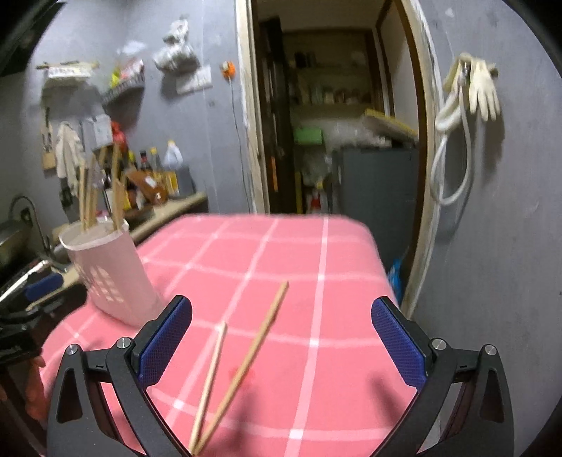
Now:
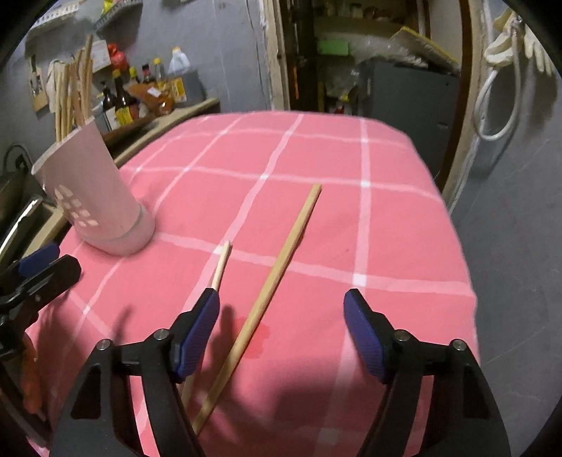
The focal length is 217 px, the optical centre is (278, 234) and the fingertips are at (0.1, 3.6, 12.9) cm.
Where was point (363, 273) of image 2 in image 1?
[316, 338]
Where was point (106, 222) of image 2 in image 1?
[131, 302]
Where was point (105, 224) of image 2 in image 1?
[129, 303]
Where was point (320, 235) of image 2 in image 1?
[287, 316]
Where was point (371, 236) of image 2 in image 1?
[322, 314]
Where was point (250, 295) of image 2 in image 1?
[241, 354]
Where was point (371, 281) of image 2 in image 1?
[322, 343]
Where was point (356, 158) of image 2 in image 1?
[316, 256]
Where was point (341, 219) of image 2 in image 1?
[302, 304]
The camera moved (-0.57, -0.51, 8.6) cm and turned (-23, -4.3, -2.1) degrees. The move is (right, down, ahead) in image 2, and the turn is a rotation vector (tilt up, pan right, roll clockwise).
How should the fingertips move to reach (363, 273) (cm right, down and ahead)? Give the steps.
Match in image 1: (316, 338)
Lens distortion: small
Without the rotation = (316, 338) rotated by (23, 4.3, 2.1) degrees = (327, 246)
Parallax in x = 327 - 363 = -36 px
Pixels from centre = 327 - 278 = 49 px
Depth = (focal length × move right - pixels from centre × move ahead) / parallax = (217 × (-0.57) - 49 × 8.6) / (-36) = (-123.69 - 421.4) / (-36) = -545.09 / (-36) = 15.1 cm
Right of the camera ≈ 6.3 cm
Down from the camera ≈ 2.9 cm
From the fingertips = (right, down, depth) - fingertips = (6.3, 2.9, 15.1) - (0.1, 3.6, 12.9) = (6.2, -0.7, 2.2) cm
Between the fingers? no
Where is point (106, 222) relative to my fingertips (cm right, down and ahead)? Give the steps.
Match in image 1: (131, 302)
Lens distortion: too large to triangulate
Estimated depth ≈ 15.0 cm
Right of the camera ≈ -15.7 cm
Down from the camera ≈ -1.1 cm
From the fingertips = (right, down, depth) - fingertips = (-15.7, -1.1, 15.0) - (0.1, 3.6, 12.9) = (-15.8, -4.7, 2.1) cm
Between the fingers? no
